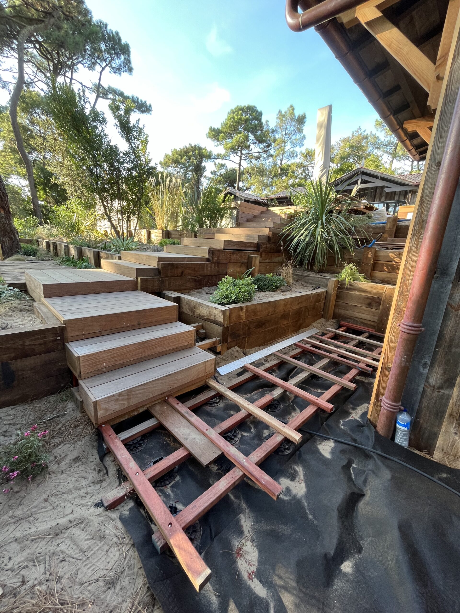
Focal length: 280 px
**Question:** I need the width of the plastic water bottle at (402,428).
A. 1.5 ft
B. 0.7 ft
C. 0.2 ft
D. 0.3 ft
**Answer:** D

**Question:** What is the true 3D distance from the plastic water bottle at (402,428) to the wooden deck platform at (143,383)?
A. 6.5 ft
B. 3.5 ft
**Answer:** A

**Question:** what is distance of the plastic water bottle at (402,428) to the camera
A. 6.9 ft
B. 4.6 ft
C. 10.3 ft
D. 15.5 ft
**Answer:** A

